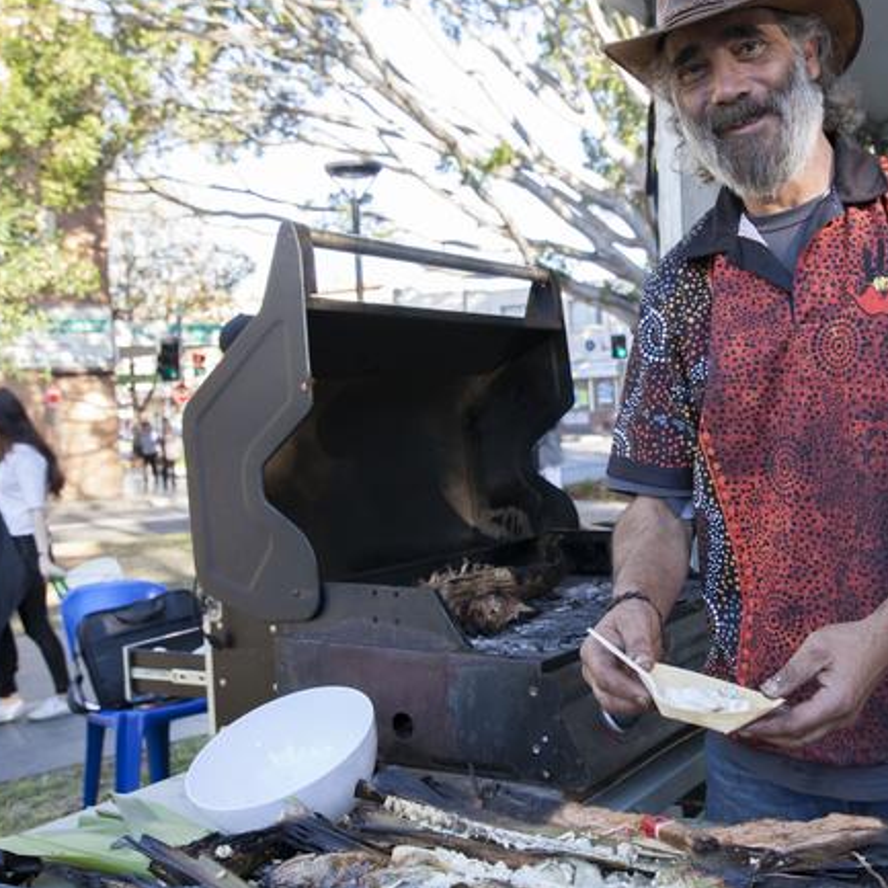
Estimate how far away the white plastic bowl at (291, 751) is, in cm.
205.5
